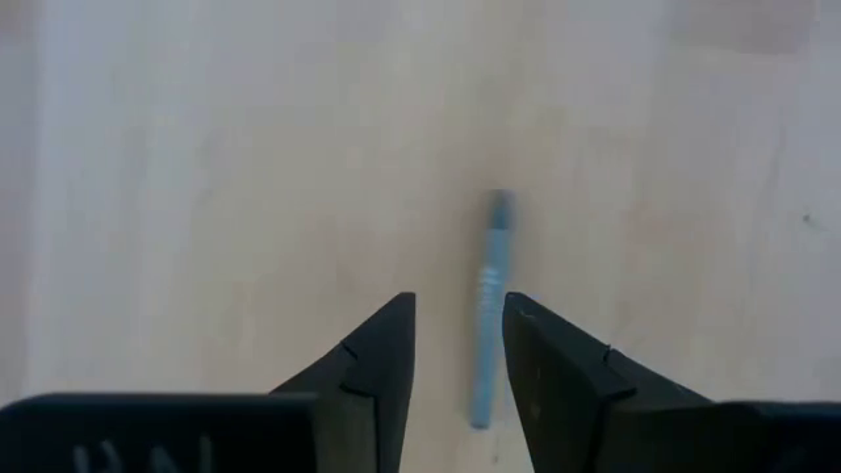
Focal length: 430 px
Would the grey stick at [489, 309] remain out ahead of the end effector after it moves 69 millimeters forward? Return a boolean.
false
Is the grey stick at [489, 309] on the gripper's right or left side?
right
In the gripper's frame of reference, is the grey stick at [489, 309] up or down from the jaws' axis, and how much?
24 millimeters down
